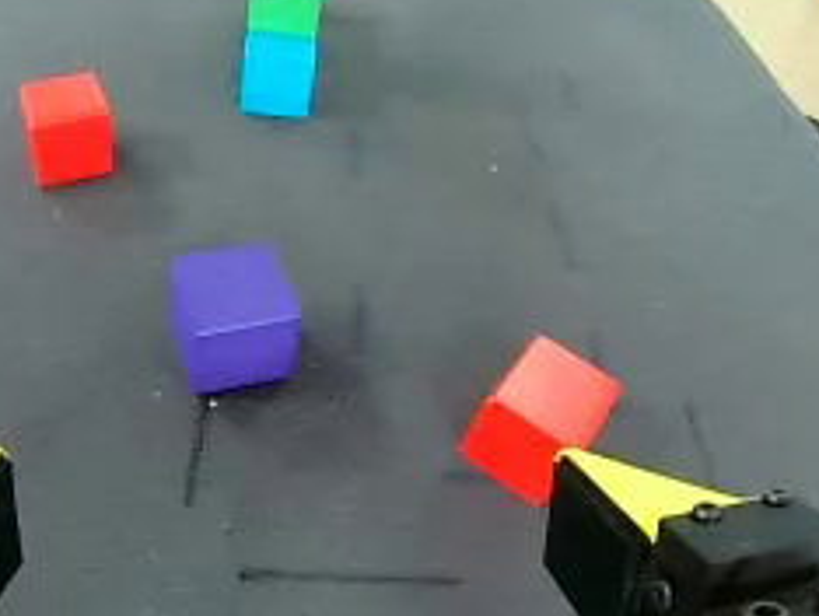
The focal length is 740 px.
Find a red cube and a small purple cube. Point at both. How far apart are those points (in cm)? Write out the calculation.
Red cube: at (554, 400), depth: about 18.3 cm
Small purple cube: at (236, 313), depth: about 19.7 cm
Gap across the image: about 8.7 cm
Depth gap = 19.7 - 18.3 = 1.4 cm
Straight-line distance = sqrt(gap across the image^2 + depth gap^2) = sqrt(8.7^2 + 1.4^2) = 8.8 cm
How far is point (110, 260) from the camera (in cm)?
24.5
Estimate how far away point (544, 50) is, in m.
0.400
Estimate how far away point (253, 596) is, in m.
0.163
